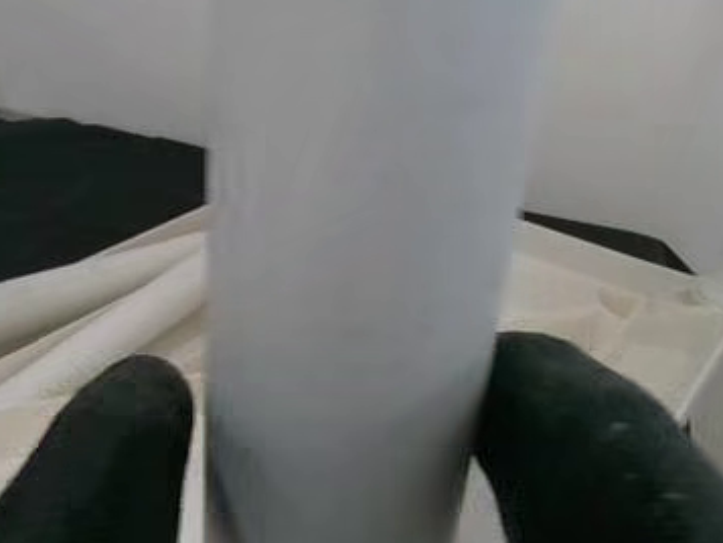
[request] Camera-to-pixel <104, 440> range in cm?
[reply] 7.6
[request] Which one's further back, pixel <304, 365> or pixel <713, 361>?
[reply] pixel <713, 361>
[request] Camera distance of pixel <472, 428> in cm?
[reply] 9.0
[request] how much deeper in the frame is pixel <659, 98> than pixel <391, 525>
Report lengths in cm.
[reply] 55.1
